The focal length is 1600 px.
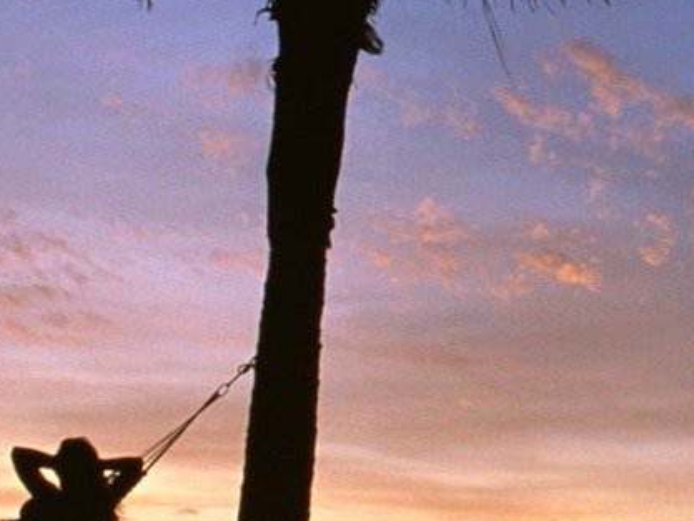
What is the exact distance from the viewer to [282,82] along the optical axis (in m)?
8.39

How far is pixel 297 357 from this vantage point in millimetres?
8026

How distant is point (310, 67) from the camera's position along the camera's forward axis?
327 inches

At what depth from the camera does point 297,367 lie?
802 centimetres

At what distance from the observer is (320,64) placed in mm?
8294

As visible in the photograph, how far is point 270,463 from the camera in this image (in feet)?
26.0

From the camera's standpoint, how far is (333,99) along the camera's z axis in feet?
27.3

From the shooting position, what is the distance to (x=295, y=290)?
320 inches

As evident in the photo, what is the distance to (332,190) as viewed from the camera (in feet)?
27.2
